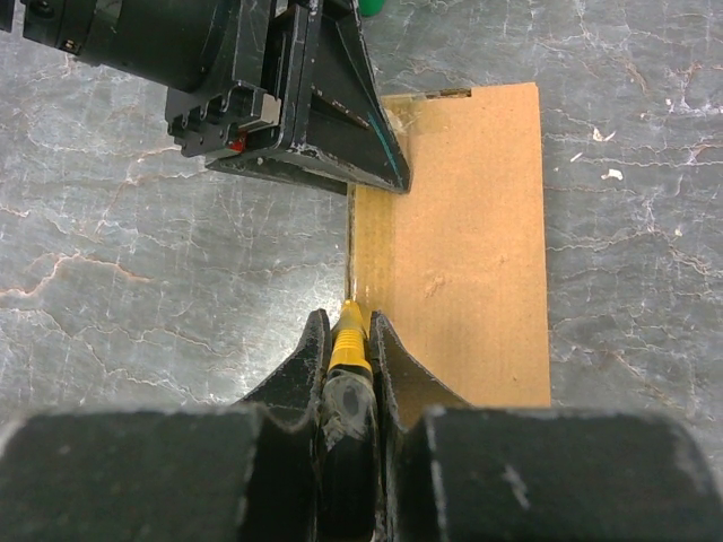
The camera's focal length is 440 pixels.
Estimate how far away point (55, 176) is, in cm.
33.0
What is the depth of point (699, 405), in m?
0.226
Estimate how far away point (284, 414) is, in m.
0.072
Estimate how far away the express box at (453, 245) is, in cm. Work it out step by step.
True size: about 9.1 cm
Edge pixels: (353, 249), (545, 243)
Size in the image = sqrt((545 - 353)^2 + (249 - 243)^2) = 192 px
Distance from the camera = focal length * true size / size in the image = 440 * 9.1 / 192 = 20.9 cm
